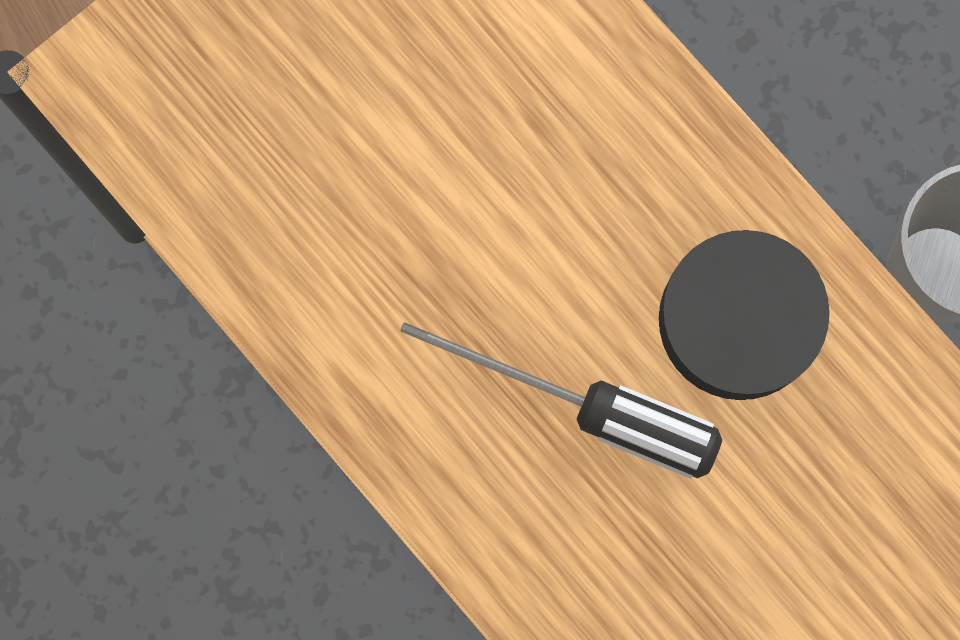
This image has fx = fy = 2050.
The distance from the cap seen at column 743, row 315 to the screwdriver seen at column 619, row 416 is six centimetres.
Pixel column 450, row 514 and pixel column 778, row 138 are forty-one centimetres apart.
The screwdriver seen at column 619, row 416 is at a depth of seventy-four centimetres.
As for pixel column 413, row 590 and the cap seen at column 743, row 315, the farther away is pixel column 413, row 590.
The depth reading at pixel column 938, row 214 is one hundred five centimetres.
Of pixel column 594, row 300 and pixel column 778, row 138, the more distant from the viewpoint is pixel column 778, row 138.
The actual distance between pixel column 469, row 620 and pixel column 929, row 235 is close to thirty-one centimetres.
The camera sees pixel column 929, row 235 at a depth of one hundred seven centimetres.
